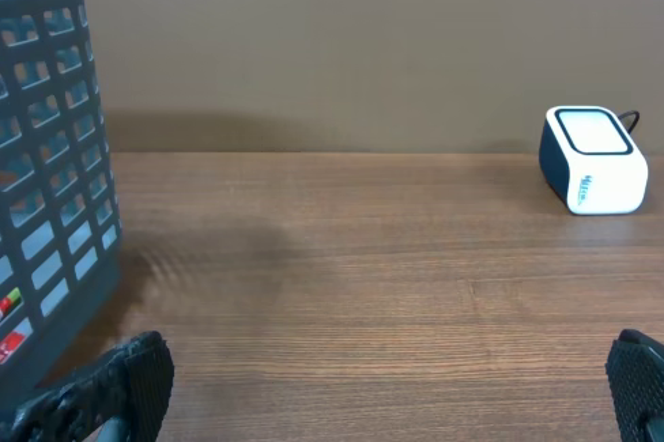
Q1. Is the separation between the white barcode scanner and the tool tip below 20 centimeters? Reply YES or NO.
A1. NO

